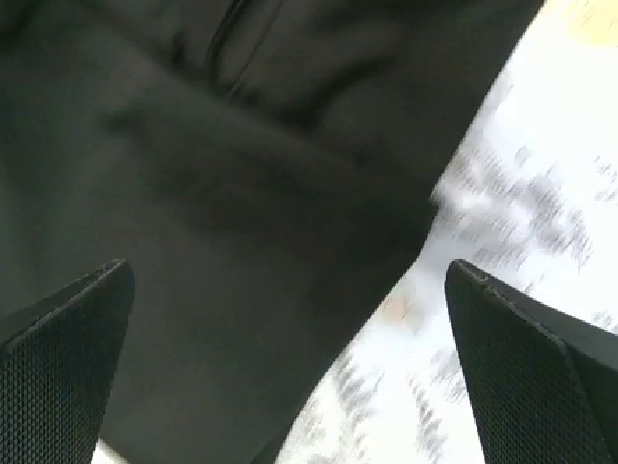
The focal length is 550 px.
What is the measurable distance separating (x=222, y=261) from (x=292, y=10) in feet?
0.36

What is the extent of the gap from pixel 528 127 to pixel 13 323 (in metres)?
0.17

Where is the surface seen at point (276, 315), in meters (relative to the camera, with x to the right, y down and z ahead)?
(-0.014, 0.036, 0.237)

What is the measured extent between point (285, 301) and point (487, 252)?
0.278 ft

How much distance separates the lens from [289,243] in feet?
0.75

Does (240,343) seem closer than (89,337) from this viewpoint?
No

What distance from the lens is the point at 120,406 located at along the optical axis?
271mm

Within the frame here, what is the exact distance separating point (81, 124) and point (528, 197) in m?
0.20

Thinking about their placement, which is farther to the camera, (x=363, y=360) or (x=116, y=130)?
(x=116, y=130)

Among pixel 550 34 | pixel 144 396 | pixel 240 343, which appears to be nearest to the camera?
pixel 550 34

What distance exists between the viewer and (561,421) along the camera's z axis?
0.286 ft

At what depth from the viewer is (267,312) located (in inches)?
9.41

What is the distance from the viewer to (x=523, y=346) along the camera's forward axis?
101mm

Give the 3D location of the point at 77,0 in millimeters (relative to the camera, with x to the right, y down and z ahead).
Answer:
(-109, -109, 248)

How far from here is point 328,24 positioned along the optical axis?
0.20m

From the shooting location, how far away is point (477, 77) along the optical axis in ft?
0.62

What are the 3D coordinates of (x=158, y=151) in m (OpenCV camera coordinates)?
(-0.069, -0.037, 0.246)

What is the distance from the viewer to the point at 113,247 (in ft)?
0.86

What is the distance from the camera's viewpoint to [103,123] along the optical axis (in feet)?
0.84

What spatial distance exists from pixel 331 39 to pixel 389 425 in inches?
6.11

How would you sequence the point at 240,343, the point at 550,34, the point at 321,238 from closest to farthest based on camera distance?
the point at 550,34 → the point at 321,238 → the point at 240,343

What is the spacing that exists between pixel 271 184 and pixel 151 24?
0.302 feet
